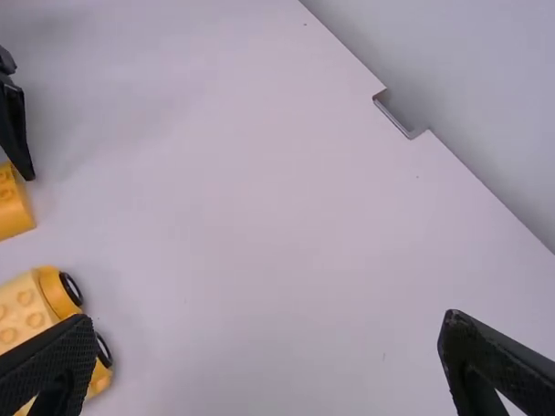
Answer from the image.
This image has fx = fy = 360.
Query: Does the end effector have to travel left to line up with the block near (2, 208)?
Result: Yep
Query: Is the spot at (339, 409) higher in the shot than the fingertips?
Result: Nope
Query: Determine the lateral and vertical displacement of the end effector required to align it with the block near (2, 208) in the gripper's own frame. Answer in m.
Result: Left 0.196 m and down 0.047 m
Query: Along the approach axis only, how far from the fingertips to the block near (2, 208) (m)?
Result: 0.163 m
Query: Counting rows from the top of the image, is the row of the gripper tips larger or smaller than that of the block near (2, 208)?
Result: Larger
